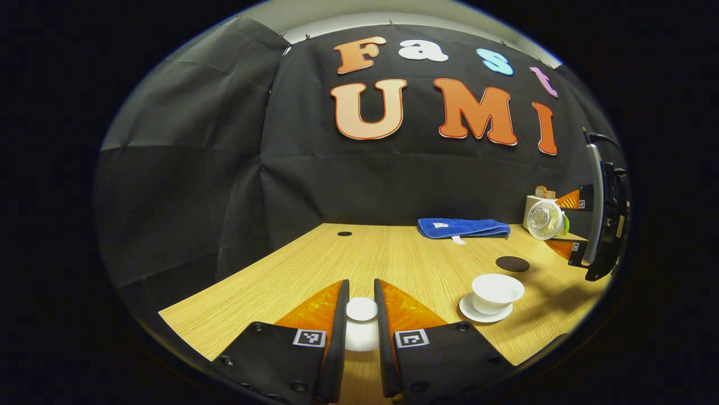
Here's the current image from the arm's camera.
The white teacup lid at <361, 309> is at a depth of 10cm.
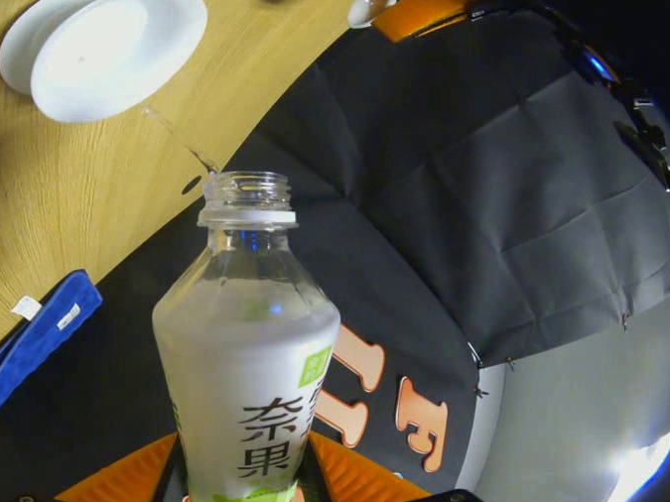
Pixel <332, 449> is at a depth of 11cm.
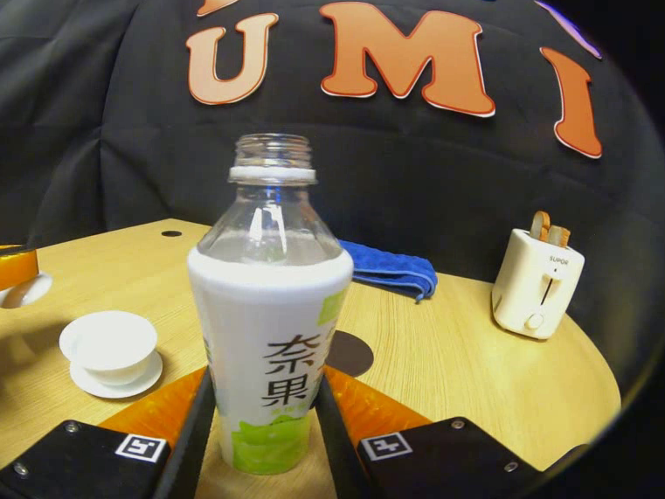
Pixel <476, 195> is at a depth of 47cm.
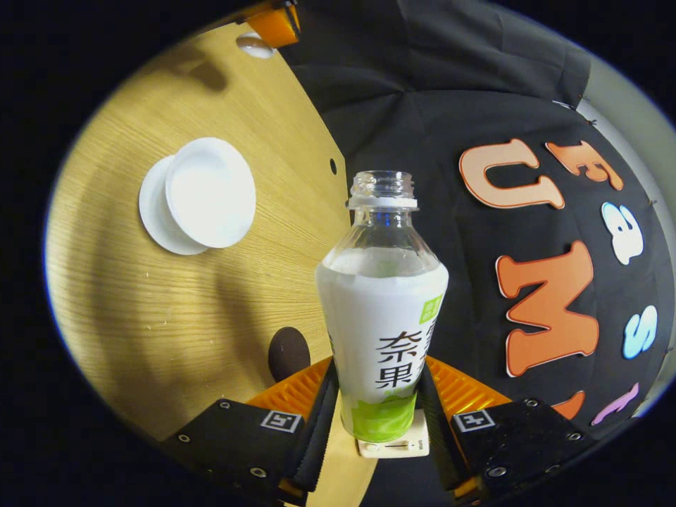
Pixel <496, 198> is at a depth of 46cm.
